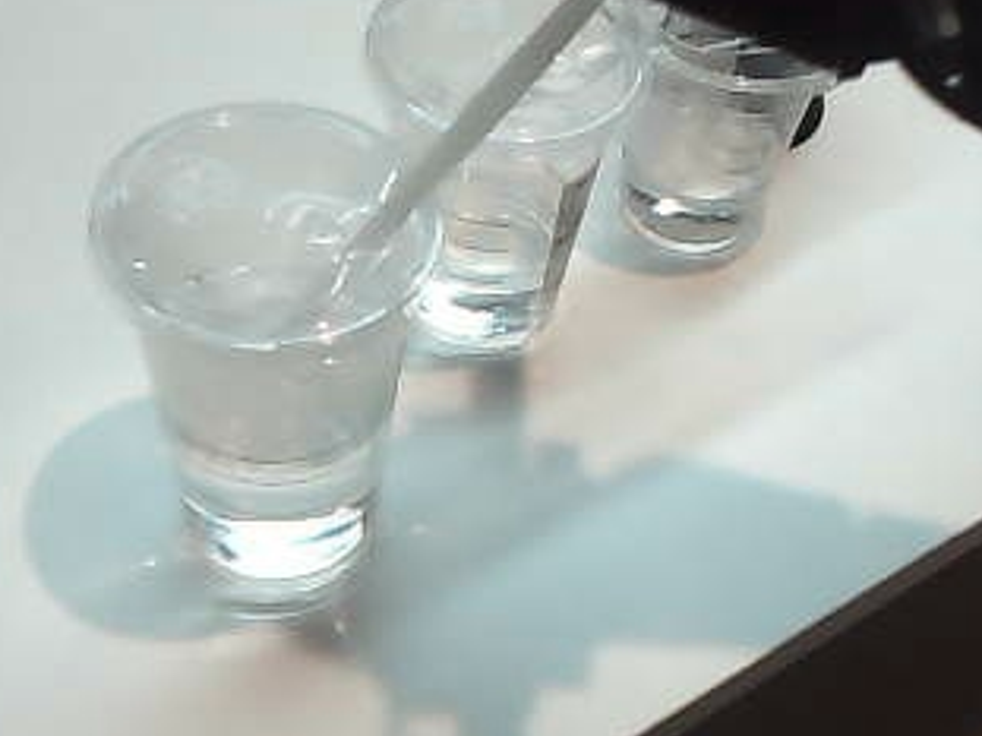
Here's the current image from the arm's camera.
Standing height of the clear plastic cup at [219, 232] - 0.151 m
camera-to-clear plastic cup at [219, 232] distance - 0.392 m
